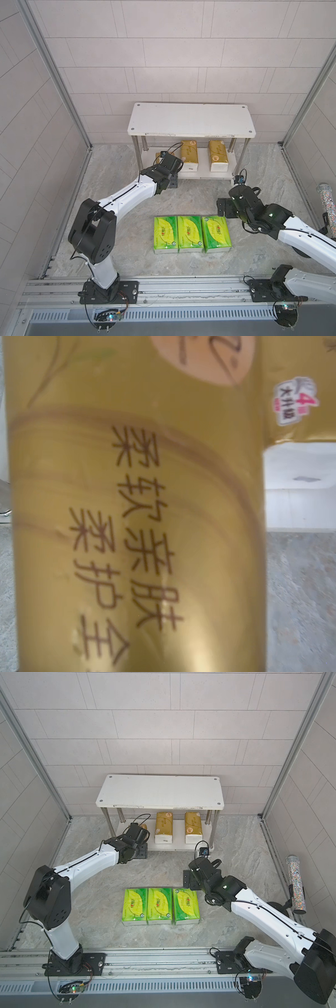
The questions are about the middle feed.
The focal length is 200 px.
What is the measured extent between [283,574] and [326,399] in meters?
0.17

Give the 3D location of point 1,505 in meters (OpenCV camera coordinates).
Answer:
(-0.134, 0.001, 0.149)

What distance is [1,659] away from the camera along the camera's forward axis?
0.606 feet

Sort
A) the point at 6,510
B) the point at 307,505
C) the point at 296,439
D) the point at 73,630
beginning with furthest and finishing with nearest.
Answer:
the point at 307,505, the point at 6,510, the point at 296,439, the point at 73,630

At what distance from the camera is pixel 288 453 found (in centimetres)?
12.7

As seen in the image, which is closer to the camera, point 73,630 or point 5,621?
point 73,630

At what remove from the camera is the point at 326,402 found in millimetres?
121

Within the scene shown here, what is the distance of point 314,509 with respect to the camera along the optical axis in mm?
185

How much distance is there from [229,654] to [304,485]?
155 mm

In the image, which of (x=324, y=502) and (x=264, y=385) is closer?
(x=264, y=385)

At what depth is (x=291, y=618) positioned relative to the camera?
225 millimetres

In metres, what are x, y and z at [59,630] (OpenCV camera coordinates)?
(-0.029, 0.032, 0.050)

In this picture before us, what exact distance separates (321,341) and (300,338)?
0.42 inches

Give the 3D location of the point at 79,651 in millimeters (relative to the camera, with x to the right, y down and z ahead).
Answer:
(-23, 36, 50)

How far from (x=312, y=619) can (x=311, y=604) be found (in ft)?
0.04

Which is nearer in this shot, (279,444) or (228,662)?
(228,662)

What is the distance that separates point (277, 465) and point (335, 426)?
3.1 cm

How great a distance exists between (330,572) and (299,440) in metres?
0.19

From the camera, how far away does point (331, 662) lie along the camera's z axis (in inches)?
8.61

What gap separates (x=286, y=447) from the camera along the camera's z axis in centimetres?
12.2

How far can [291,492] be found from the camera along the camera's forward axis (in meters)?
0.18

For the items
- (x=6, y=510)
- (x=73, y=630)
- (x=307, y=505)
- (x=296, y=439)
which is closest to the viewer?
(x=73, y=630)

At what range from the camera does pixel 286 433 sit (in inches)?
4.66
